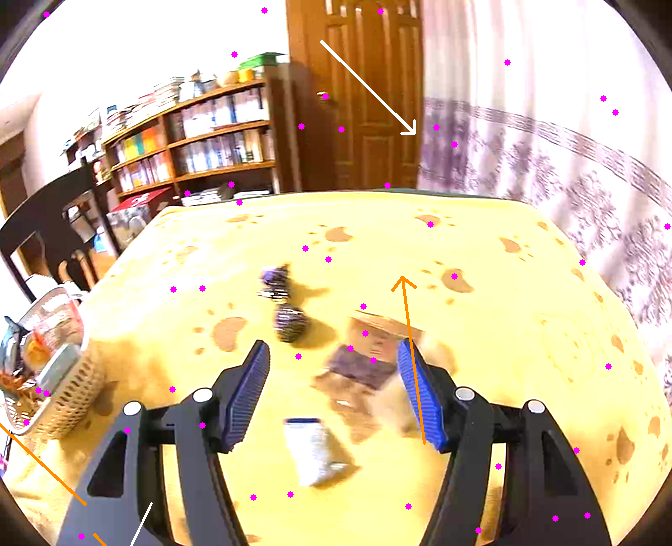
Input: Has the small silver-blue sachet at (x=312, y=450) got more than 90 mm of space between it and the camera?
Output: Yes.
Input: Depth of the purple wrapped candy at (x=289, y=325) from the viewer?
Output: 209 mm.
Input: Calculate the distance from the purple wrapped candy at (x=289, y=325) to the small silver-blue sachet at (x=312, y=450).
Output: 103 mm.
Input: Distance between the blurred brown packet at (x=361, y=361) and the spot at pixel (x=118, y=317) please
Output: 298 mm.
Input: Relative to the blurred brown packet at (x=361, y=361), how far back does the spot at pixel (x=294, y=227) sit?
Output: 190 mm.
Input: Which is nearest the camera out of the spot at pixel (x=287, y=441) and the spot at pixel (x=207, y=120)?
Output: The spot at pixel (x=287, y=441).
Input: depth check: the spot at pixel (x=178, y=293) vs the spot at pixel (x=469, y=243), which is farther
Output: The spot at pixel (x=469, y=243).
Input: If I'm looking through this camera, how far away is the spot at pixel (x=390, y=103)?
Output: 1287 mm.
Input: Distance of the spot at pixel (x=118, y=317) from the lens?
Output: 240 mm.
